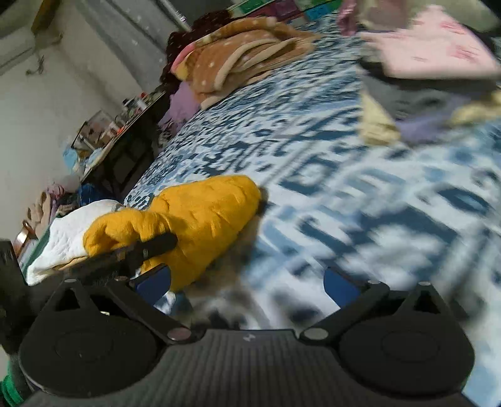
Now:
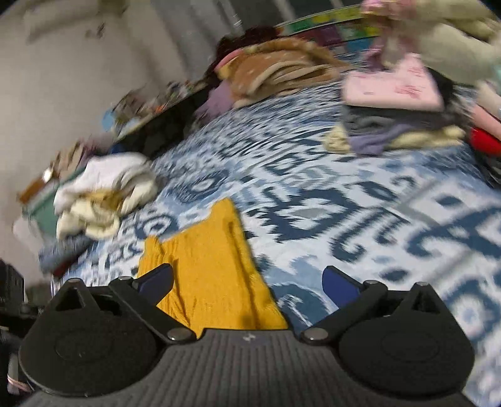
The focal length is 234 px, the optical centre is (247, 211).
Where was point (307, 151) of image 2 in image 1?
[334, 148]
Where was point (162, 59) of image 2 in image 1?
[110, 78]
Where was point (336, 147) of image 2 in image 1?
[377, 137]
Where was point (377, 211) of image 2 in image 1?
[480, 235]
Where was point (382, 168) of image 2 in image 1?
[453, 162]
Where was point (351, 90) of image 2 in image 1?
[397, 57]
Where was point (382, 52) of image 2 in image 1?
[357, 12]
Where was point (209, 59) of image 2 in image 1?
[161, 62]
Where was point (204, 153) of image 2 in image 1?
[185, 173]
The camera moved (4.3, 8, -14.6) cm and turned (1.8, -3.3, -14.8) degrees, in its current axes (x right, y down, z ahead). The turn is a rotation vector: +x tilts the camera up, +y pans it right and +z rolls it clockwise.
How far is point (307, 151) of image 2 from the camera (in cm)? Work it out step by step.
Same point in image 1: (334, 148)
Lens distortion: too large to triangulate
Estimated depth ~ 46.3 cm
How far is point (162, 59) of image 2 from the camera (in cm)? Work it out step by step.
Same point in image 1: (110, 78)
Lens distortion: too large to triangulate
Estimated depth ~ 181.5 cm
